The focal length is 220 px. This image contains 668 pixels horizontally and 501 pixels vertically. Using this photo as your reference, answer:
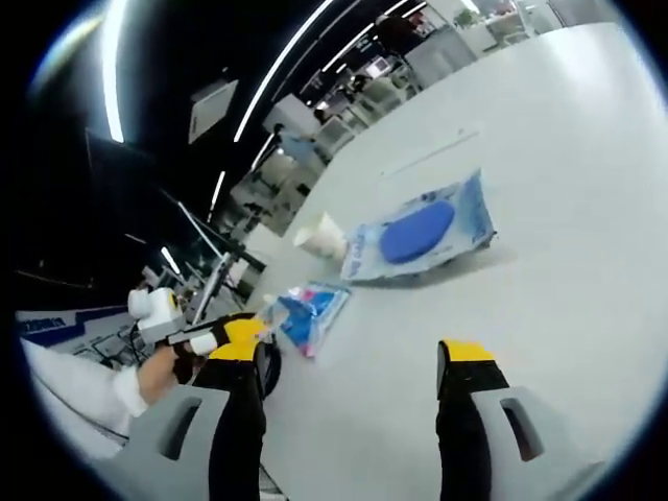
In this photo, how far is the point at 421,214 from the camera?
10.17 inches

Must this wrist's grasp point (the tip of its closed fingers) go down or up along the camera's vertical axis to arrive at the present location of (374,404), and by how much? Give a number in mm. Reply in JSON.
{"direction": "down", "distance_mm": 90}

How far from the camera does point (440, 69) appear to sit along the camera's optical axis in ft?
3.235

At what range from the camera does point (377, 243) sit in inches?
12.01

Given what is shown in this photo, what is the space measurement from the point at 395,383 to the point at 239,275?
7.070ft

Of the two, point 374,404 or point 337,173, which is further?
point 337,173

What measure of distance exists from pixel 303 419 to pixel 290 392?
54 millimetres

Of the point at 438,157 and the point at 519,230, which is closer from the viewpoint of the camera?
the point at 519,230

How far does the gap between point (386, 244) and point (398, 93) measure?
8.813 feet

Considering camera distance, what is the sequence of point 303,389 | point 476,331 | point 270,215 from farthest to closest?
point 270,215
point 303,389
point 476,331

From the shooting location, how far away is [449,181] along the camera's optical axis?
0.276 meters

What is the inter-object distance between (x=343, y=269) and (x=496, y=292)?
20.6 centimetres

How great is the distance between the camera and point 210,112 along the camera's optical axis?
2.468 meters

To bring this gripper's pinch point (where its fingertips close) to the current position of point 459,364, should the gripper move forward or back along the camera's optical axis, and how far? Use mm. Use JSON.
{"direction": "back", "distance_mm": 51}

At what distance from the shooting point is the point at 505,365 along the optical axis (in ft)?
0.344

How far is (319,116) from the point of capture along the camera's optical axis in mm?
2852

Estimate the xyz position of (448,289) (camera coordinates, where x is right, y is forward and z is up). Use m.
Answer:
(0.094, 0.186, -0.041)

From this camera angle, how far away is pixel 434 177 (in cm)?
30.7

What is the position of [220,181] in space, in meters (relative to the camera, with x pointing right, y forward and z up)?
(-3.001, 4.523, 1.525)

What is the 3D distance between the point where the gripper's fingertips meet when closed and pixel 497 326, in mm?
102

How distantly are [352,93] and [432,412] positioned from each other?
3.739m

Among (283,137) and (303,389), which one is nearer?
(303,389)

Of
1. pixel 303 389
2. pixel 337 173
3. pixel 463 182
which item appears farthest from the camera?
pixel 337 173

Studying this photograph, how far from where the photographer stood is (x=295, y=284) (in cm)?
45.9

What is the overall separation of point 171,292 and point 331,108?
367.9 cm

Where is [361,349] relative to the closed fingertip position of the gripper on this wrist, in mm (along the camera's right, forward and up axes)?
(5, 92, -57)

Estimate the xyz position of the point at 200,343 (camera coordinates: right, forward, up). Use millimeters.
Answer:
(-180, 210, -123)
